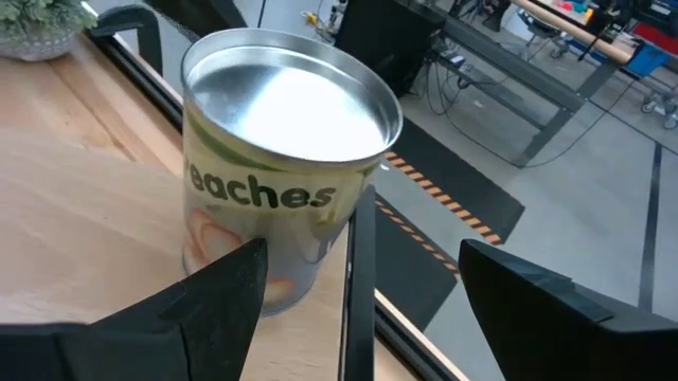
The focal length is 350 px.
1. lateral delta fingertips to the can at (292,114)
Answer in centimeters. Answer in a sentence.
Compared with the fingertips, the can at (292,114) sits off to the side by 2 centimeters left.
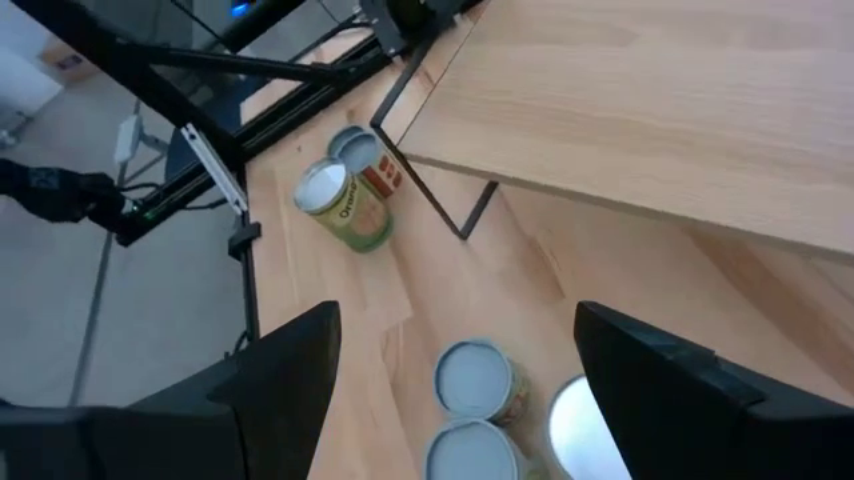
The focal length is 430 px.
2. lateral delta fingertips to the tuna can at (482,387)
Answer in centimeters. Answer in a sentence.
Compared with the fingertips, the tuna can at (482,387) sits off to the side by 3 centimeters right.
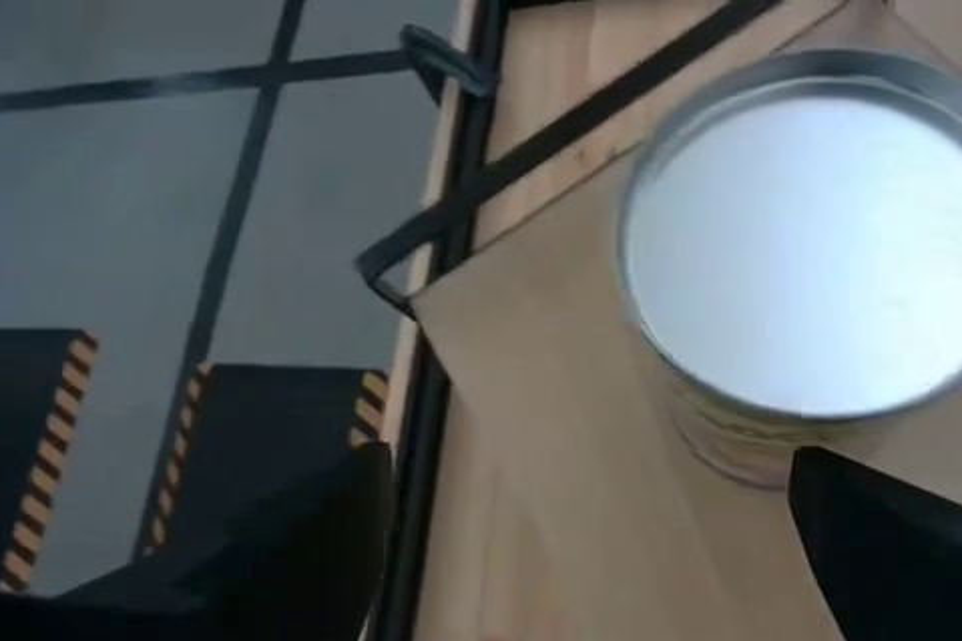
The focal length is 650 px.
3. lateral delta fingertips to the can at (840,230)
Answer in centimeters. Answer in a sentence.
Compared with the fingertips, the can at (840,230) sits off to the side by 4 centimeters right.
